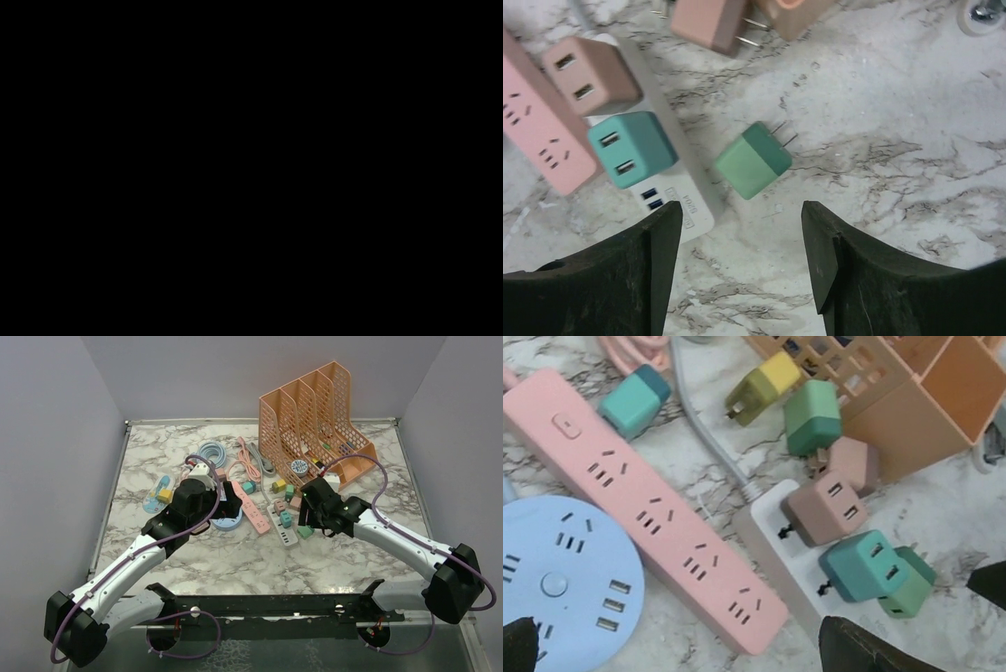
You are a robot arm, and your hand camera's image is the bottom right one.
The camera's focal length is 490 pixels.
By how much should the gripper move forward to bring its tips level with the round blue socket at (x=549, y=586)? The round blue socket at (x=549, y=586) is 9.0 centimetres ahead.
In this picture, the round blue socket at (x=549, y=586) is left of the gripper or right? Confirmed: left.
